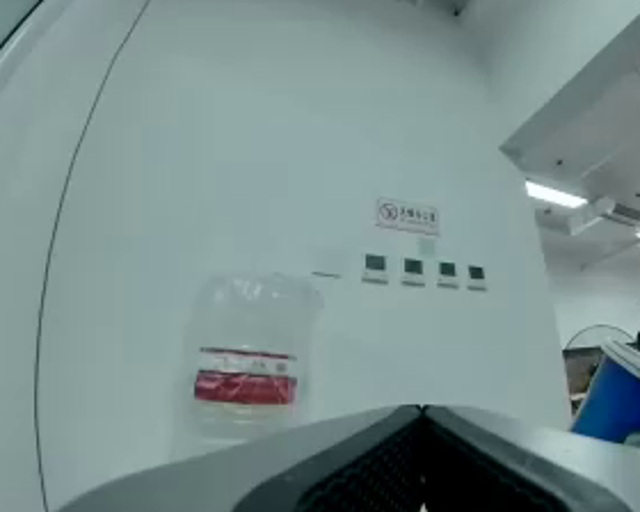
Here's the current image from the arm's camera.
- the spot at pixel 282,286/the spot at pixel 444,270 farther from lens: spot at pixel 444,270
- 3D dist the spot at pixel 218,161 to the spot at pixel 225,392 (mm): 777
- farther target (the spot at pixel 508,353, the spot at pixel 225,392): spot at pixel 508,353
- depth at the spot at pixel 218,161 (mm): 1181
- depth at the spot at pixel 426,401 (mm): 1013
- estimated depth of the spot at pixel 259,26 (mm): 1496
